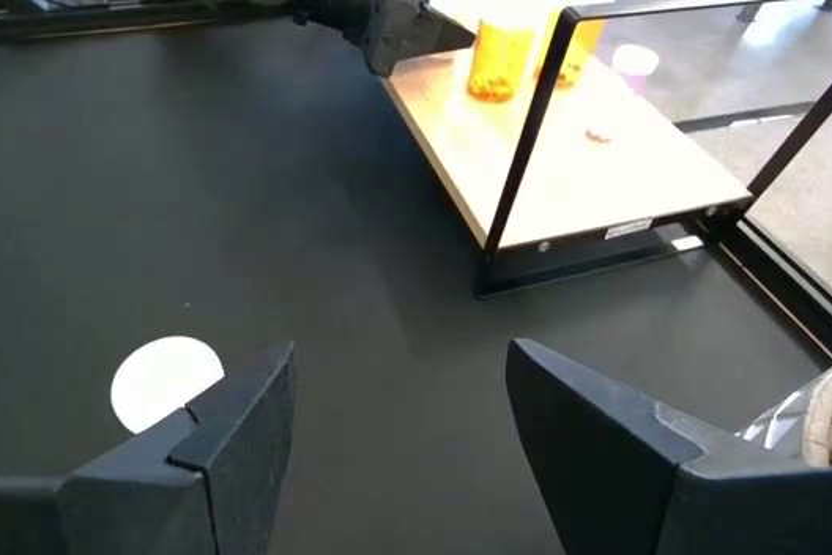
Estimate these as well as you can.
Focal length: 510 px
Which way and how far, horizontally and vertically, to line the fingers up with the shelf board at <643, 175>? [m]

right by 0.176 meters, up by 0.003 meters

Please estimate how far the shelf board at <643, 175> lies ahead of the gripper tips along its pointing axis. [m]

0.251 meters

